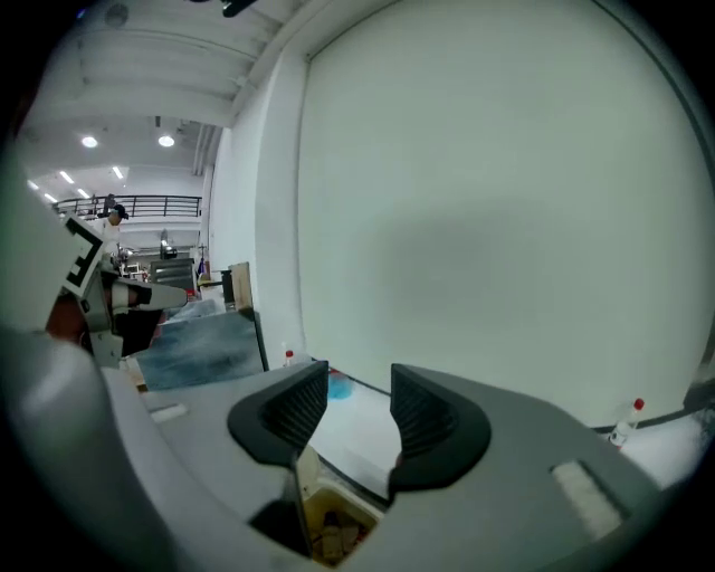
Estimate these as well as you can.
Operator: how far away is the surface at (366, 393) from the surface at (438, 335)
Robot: 46.3 cm
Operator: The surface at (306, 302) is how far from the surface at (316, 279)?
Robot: 13.9 cm
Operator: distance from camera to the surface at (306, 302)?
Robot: 76.6 cm
